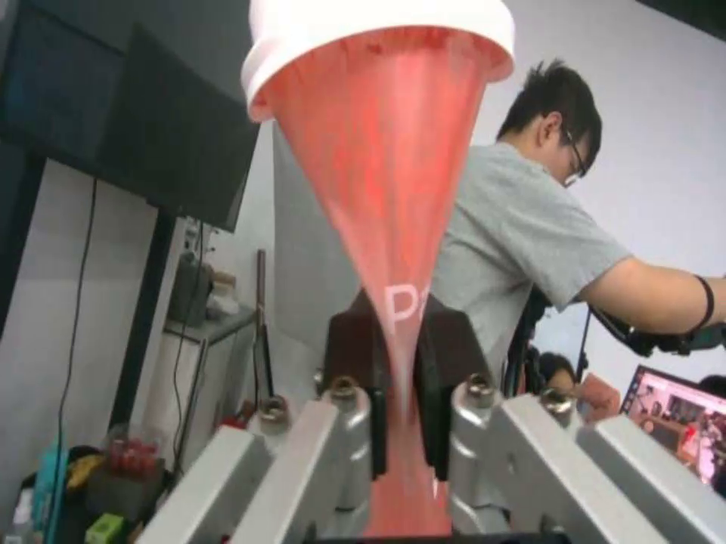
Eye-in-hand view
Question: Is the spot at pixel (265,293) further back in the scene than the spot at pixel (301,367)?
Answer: no

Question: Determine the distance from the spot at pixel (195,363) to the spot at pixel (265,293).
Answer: Approximately 1.05 metres.

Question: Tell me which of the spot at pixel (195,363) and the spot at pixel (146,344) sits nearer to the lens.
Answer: It's the spot at pixel (146,344).

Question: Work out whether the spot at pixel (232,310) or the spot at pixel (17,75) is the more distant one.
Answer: The spot at pixel (232,310) is deeper.

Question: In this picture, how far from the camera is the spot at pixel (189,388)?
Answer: Somewhere near 1.58 metres.

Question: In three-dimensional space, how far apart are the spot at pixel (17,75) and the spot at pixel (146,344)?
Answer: I'd say 0.85 metres.

